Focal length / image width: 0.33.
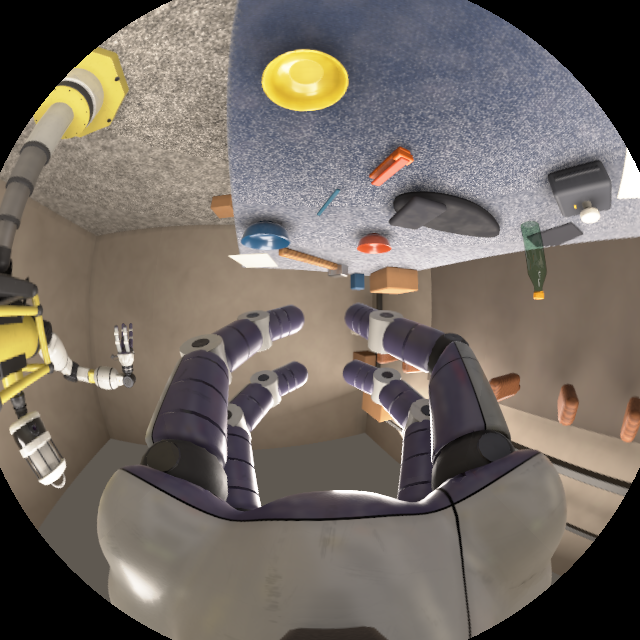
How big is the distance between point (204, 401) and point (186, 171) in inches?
64.78

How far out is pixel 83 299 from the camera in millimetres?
1350

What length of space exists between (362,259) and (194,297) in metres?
1.823

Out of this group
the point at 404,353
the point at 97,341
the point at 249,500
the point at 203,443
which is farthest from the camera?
the point at 97,341

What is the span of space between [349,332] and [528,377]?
1.958 metres

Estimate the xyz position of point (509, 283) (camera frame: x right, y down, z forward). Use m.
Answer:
(1.207, -0.232, 0.958)

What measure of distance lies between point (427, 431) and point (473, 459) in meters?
0.084

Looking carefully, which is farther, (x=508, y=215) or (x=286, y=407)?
(x=286, y=407)

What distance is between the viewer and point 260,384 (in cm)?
17.0

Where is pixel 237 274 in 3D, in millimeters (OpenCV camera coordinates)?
(-872, -481, 2095)

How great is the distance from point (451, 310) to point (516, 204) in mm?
1344

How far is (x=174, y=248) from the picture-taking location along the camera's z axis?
1.845 metres

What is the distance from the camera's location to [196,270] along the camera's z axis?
1947 millimetres

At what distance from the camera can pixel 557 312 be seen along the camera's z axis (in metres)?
0.638

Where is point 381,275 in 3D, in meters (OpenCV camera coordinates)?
(0.332, -0.240, 1.099)

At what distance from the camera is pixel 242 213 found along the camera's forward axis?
0.464m

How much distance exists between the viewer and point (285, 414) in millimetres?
2310

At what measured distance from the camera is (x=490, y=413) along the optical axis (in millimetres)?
50

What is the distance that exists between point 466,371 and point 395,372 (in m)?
0.110

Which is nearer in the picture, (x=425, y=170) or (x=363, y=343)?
(x=425, y=170)

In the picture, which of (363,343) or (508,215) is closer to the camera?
(508,215)

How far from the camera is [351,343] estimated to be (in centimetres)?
254.4

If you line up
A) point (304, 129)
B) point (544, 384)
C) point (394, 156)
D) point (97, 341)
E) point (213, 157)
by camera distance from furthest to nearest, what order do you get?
1. point (97, 341)
2. point (213, 157)
3. point (544, 384)
4. point (394, 156)
5. point (304, 129)
